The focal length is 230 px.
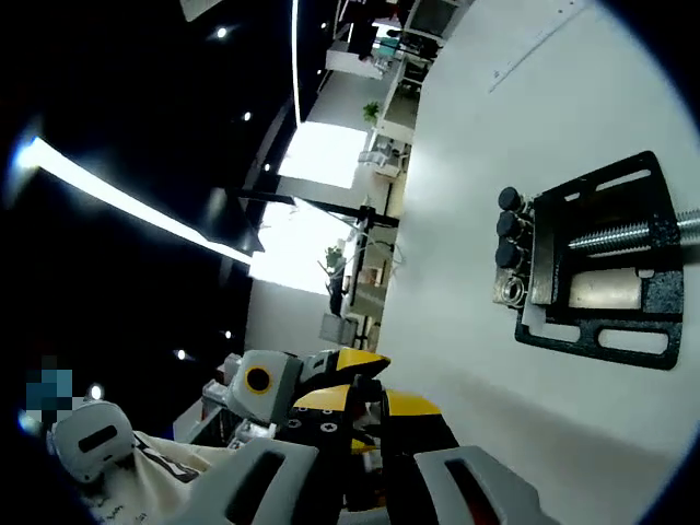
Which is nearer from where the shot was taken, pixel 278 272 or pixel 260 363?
pixel 260 363

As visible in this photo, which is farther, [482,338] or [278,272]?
[278,272]

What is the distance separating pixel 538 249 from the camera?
4.57 inches

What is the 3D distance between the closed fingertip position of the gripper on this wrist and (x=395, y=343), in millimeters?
402

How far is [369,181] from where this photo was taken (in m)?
3.985

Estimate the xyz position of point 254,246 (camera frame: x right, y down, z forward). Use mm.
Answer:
(-475, -137, 958)

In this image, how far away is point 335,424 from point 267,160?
4.274m

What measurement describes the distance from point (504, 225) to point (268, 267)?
4.024m

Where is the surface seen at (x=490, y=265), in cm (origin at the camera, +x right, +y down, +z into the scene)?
(14.4, -1.3, 22.9)

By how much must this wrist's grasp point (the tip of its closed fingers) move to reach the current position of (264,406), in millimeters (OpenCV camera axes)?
(-99, 66, 64)

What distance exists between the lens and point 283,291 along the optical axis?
3.847m

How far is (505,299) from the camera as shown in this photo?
0.464 feet

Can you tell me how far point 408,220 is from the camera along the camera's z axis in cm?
59.6

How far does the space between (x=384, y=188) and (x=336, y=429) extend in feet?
14.110

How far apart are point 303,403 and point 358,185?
425.8 centimetres

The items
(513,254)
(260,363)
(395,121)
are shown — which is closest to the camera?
(513,254)

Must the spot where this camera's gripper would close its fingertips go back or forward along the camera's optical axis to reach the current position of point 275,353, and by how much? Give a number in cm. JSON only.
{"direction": "forward", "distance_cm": 9.9}

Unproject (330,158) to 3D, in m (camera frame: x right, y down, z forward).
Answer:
(-0.549, -2.222, 3.903)

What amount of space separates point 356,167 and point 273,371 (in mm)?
4298

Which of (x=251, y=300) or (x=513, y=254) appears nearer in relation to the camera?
(x=513, y=254)

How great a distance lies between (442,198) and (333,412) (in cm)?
40.4

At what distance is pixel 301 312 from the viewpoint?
3.882 metres

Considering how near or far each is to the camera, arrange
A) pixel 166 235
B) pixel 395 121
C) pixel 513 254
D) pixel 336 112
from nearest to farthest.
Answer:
1. pixel 513 254
2. pixel 166 235
3. pixel 395 121
4. pixel 336 112

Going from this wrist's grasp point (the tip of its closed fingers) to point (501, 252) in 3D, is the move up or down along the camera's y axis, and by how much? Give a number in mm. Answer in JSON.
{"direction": "up", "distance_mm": 79}

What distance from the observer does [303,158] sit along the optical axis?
385.7cm

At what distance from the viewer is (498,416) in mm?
157

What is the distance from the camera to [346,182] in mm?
3966
